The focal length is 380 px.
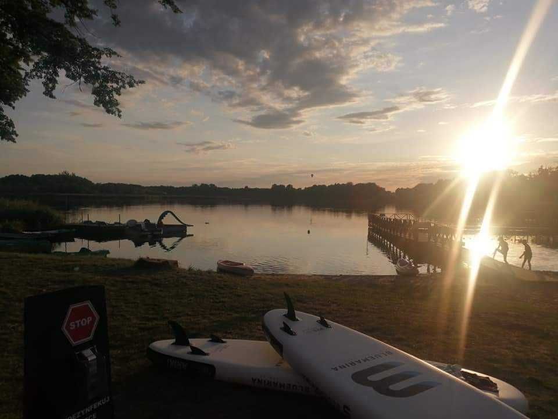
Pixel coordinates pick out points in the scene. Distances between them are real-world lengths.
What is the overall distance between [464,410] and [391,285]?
12.1 metres

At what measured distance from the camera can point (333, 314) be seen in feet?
28.5

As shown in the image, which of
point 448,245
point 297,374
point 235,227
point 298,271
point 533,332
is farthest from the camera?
point 235,227

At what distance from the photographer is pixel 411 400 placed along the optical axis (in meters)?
3.65

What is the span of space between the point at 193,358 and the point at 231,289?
585 cm

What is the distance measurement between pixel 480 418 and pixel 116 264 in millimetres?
13669

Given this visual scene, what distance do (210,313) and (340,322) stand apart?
9.26ft

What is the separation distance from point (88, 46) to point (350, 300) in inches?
369

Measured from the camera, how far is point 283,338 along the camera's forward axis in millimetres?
5055

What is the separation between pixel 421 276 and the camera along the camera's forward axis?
68.6 feet

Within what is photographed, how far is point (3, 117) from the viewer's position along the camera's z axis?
11.4m

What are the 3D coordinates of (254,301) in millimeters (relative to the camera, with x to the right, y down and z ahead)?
(-608, 2321, 9562)

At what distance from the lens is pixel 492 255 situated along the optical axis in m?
37.1

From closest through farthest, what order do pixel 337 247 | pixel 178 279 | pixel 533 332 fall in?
1. pixel 533 332
2. pixel 178 279
3. pixel 337 247

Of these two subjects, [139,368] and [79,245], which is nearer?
[139,368]

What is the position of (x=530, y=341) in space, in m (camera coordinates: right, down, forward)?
(4.78, 2.52, 7.22)

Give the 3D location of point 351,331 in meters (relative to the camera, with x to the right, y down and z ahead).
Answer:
(1.02, 1.71, 5.34)

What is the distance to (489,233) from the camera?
5544cm

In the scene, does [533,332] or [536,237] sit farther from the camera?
[536,237]

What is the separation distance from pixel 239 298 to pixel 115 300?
2.96 meters

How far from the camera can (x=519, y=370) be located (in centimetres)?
565

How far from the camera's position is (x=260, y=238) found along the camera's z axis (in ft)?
170

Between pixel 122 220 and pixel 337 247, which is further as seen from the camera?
pixel 122 220
